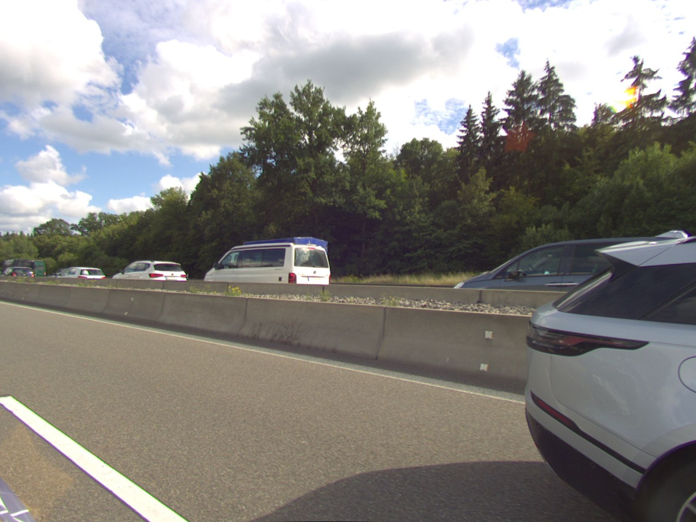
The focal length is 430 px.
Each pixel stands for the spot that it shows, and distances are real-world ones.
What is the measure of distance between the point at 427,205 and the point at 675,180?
2260 cm

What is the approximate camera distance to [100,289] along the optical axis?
14.5 meters

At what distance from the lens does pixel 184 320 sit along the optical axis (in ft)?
33.7

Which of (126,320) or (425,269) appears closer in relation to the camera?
(126,320)

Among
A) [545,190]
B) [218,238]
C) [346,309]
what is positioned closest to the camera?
[346,309]

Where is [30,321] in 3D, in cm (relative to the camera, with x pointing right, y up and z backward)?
(-908, -169, -1201)

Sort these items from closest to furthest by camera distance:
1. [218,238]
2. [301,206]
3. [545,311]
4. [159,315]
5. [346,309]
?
[545,311] < [346,309] < [159,315] < [301,206] < [218,238]

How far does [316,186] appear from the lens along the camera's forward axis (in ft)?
171

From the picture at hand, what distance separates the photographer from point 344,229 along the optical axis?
58.0 metres

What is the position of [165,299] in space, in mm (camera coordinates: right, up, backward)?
(-4757, -963, -11114)

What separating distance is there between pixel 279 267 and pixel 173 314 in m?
3.21

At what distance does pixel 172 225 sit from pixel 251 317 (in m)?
74.7

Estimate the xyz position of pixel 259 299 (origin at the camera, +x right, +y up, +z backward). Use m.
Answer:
(-1.81, -0.75, -8.80)

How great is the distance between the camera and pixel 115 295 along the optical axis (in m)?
13.1

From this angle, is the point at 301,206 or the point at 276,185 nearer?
the point at 276,185

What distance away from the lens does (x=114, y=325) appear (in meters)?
11.0

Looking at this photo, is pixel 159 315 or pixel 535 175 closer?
pixel 159 315

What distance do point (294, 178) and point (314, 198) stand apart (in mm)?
5766

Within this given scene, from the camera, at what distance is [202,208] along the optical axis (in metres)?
70.8

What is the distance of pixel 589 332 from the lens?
2.05m

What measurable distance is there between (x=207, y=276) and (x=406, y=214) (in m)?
38.1

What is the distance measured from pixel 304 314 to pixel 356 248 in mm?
4596

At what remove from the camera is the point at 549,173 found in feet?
184
